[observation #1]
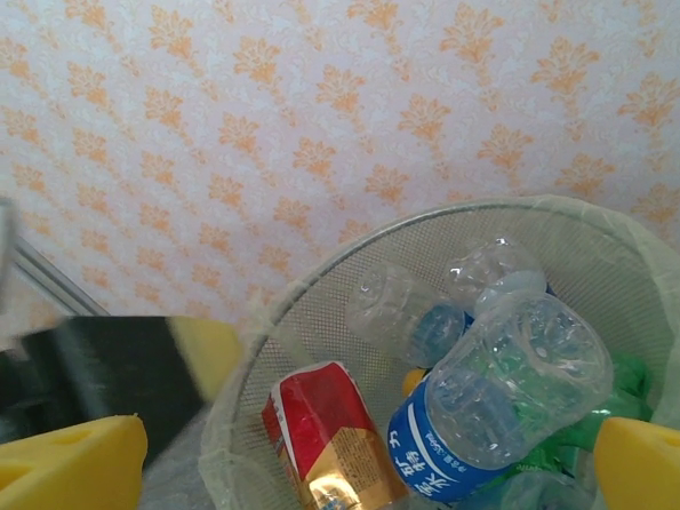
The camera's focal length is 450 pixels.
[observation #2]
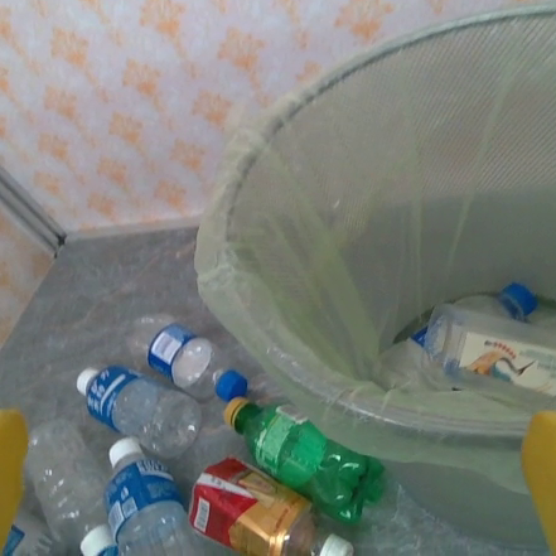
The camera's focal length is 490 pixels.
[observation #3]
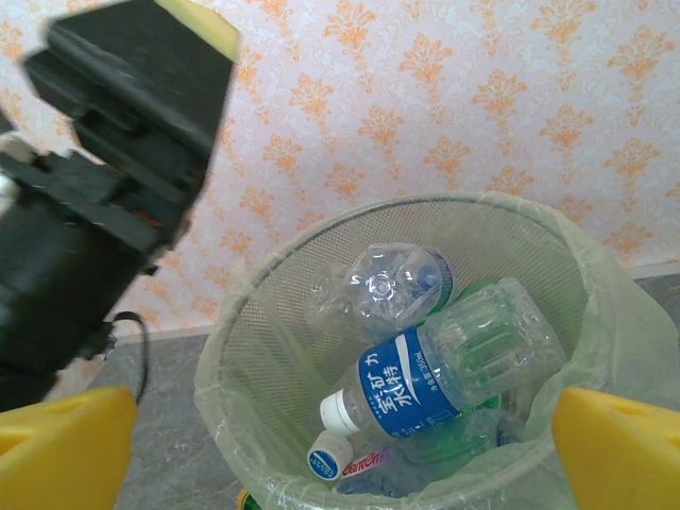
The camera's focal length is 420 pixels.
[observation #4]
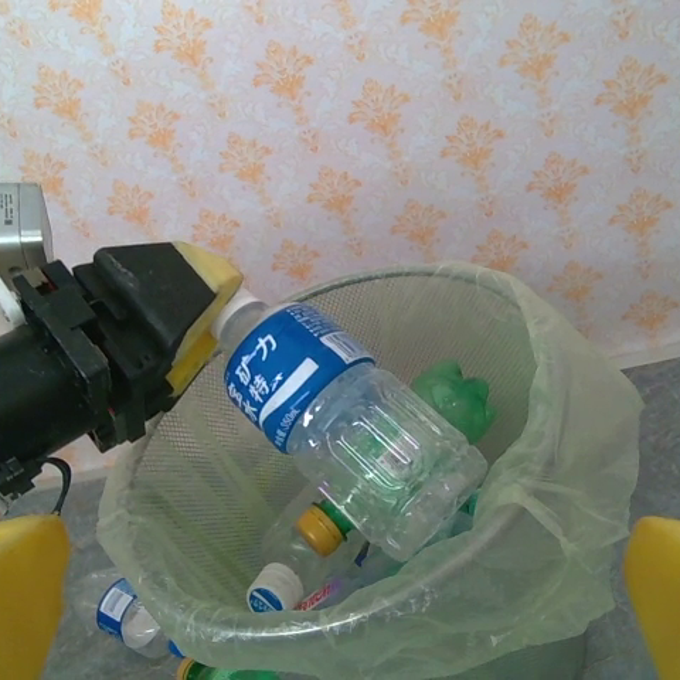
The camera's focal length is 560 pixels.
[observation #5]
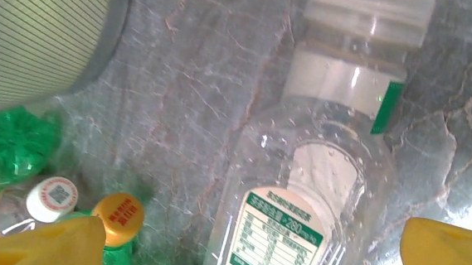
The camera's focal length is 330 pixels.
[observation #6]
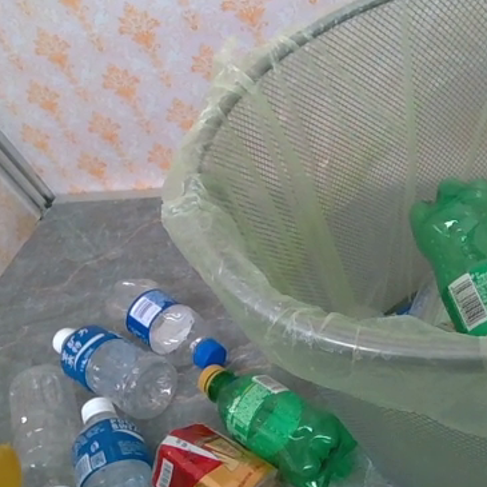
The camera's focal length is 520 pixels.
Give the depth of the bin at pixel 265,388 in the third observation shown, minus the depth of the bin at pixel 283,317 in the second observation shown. 0.116 metres
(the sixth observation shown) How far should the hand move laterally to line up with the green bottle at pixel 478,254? right by 0.117 metres
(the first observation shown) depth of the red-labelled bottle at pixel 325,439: 0.254 metres
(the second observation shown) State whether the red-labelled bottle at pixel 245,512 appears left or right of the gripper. left
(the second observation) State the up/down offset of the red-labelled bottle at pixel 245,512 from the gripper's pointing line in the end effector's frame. down by 0.280 metres
